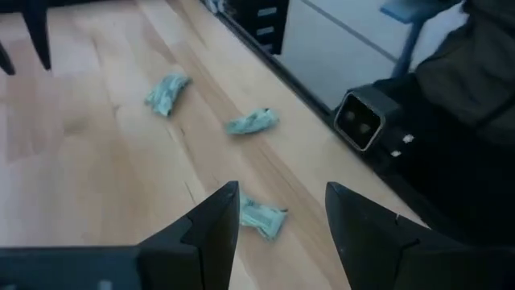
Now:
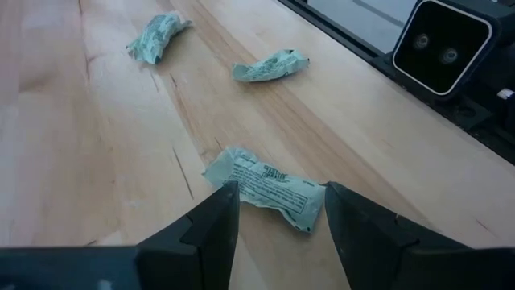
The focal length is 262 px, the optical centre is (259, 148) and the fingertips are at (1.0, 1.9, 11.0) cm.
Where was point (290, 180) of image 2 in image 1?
[262, 208]
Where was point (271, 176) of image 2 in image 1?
[251, 205]
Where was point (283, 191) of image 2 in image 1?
[258, 215]
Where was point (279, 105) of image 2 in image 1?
[257, 152]
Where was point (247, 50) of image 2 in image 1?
[235, 105]
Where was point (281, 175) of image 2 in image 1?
[257, 204]
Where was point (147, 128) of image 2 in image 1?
[166, 168]
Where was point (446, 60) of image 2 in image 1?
[362, 130]
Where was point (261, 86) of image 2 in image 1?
[244, 137]
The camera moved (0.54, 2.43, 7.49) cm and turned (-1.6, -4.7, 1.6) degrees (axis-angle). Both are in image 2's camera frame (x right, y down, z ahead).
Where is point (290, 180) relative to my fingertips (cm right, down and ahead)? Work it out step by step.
In image 1: (262, 208)
Lens distortion: small
Corrected for the turn = (262, 208) rotated by (1.6, 4.7, -1.6) degrees = (285, 200)
Parallax in y = 200 - 180 = 20 px
Pixels from centre = 200 - 148 = 52 px
Depth = (focal length · move down - pixels from centre · move ahead) / parallax = (262 · 2.43 - 52 · 7.49) / 20 = (636.66 - 389.48) / 20 = 247.18 / 20 = 12.4 cm
Right of the camera = (x - centre x) · depth / focal length = (290 - 259) · 12.4 / 262 = 1.5 cm
Down from the camera = (y - centre y) · depth / focal length = (180 - 148) · 12.4 / 262 = 1.5 cm
Offset = (right, down, depth) - fingertips = (1.5, 1.5, 12.4) - (1.0, 1.9, 11.0) = (0.5, -0.4, 1.4) cm
Between the fingers? maybe
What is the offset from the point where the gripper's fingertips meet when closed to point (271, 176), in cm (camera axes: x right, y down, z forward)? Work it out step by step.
In image 1: (251, 205)
Lens distortion: small
Corrected for the turn = (251, 205) rotated by (1.6, 4.7, -1.6) degrees = (274, 197)
Parallax in y = 197 - 176 = 21 px
Pixels from centre = 197 - 148 = 49 px
Depth = (focal length · move down - pixels from centre · move ahead) / parallax = (262 · 2.43 - 49 · 7.49) / 21 = (636.66 - 367.01) / 21 = 269.65 / 21 = 12.8 cm
Right of the camera = (x - centre x) · depth / focal length = (271 - 259) · 12.8 / 262 = 0.6 cm
Down from the camera = (y - centre y) · depth / focal length = (176 - 148) · 12.8 / 262 = 1.4 cm
Offset = (right, down, depth) - fingertips = (0.6, 1.4, 12.8) - (1.0, 1.9, 11.0) = (-0.4, -0.5, 1.8) cm
Between the fingers? no
